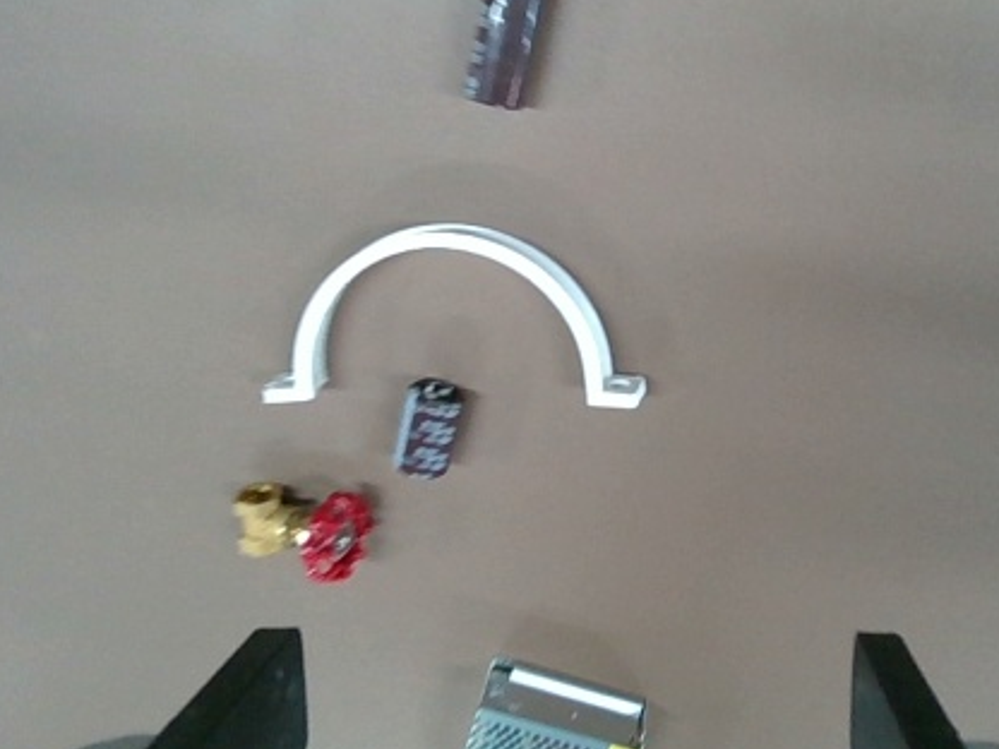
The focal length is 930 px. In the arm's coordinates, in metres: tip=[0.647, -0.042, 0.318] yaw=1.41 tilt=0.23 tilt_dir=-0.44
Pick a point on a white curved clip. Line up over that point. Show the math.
White curved clip: at (611, 392)
Going straight down, the gripper lands at: (656, 258)
Offset right in the picture ≈ -0.023 m
Offset up in the picture ≈ -0.065 m
Picture right, in the arm's axes = (cos(yaw), sin(yaw)) = (cos(1.41), sin(1.41)) = (0.160, 0.987)
Picture up, in the arm's axes = (-sin(yaw), cos(yaw)) = (-0.987, 0.160)
Move = offset right · picture right + offset up · picture up = -0.023 · (0.160, 0.987) + (-0.065) · (-0.987, 0.160) = (0.060, -0.033) m
Target = tip + move = (0.647, -0.042) + (0.060, -0.033) = (0.707, -0.075) m
Length of the move = √(0.060² + (-0.033)²) = 0.068 m
Lined up already (within 0.02 m)? 0.068 ≥ 0.02, so no
